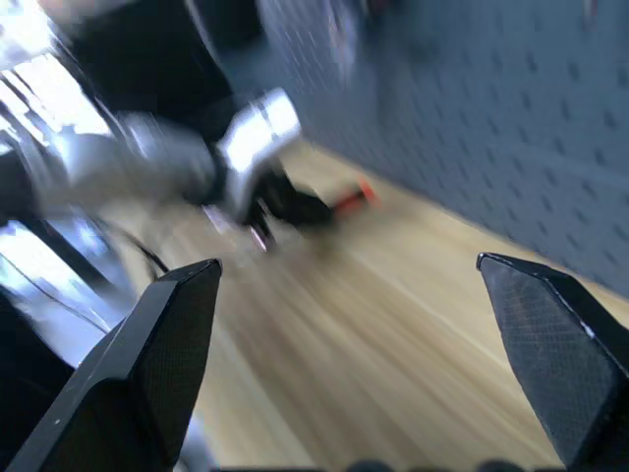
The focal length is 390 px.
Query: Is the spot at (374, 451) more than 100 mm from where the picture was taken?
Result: Yes
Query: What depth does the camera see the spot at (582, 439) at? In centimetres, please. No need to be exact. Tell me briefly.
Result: From the viewpoint of this photo, the spot at (582, 439) is 7 cm away.
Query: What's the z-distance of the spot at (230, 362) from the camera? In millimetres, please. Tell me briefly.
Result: The spot at (230, 362) appears at a camera distance of 323 mm.
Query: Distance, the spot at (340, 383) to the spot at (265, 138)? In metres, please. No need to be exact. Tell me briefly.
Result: The spot at (340, 383) and the spot at (265, 138) are 0.20 m apart.
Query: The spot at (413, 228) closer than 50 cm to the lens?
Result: Yes
